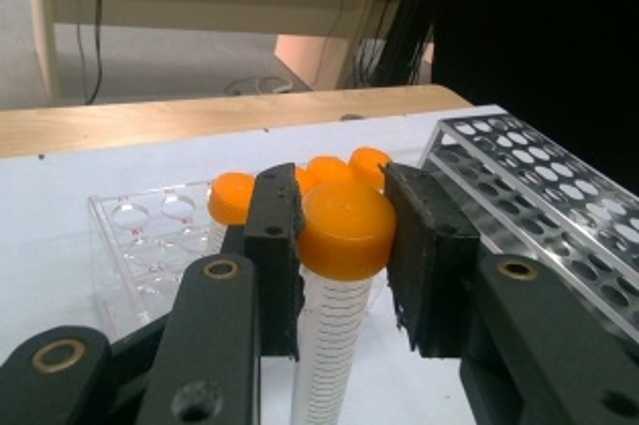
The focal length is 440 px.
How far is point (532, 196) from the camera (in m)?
0.32
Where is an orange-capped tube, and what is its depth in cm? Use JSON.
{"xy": [326, 167], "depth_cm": 19.2}
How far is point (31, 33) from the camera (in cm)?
196.1
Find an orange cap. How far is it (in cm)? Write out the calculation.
Location: (233, 184)
Endpoints: (225, 224), (234, 174)
Apparent size = √((234 - 225)² + (224 - 174)²) = 51 px
Physical size ≈ 1.9 cm
Distance from the camera = focal length · physical size / apparent size = 440 · 1.9 / 51 = 16.4 cm
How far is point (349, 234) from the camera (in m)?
0.09
